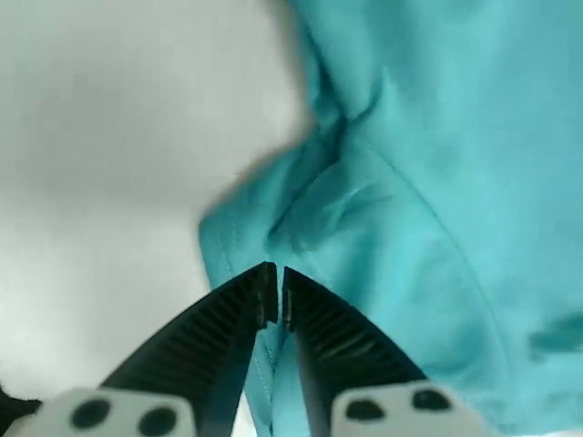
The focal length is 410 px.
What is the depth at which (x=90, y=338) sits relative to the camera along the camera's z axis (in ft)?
0.516

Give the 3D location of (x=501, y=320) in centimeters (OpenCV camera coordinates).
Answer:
(7.0, 3.6, 14.4)

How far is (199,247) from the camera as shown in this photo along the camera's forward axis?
0.471ft

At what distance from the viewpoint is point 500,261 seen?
0.454 ft

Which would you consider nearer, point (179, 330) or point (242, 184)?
point (179, 330)

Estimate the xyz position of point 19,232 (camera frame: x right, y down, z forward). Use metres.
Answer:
(-0.095, 0.005, 0.140)

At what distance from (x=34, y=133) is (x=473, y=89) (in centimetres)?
13.3

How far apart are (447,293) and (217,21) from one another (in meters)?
0.112

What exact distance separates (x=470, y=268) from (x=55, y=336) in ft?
0.504

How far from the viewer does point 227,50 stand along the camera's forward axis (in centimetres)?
12.0

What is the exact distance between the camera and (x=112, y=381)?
0.081m

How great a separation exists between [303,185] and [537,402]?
120 millimetres

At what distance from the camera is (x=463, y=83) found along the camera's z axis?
4.64 inches

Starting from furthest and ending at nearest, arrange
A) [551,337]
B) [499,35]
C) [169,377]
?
[551,337] → [499,35] → [169,377]

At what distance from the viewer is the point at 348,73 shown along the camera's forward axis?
11.7 centimetres

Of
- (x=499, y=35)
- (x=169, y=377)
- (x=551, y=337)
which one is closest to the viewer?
(x=169, y=377)

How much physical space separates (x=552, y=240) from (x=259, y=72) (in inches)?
4.31

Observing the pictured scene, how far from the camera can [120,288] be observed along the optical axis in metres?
0.149

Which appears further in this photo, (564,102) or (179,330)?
(564,102)

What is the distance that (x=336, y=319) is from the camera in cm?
10.4

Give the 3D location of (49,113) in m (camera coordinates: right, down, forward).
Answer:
(-0.076, -0.032, 0.125)

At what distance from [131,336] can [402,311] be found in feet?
0.332

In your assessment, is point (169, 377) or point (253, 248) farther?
point (253, 248)
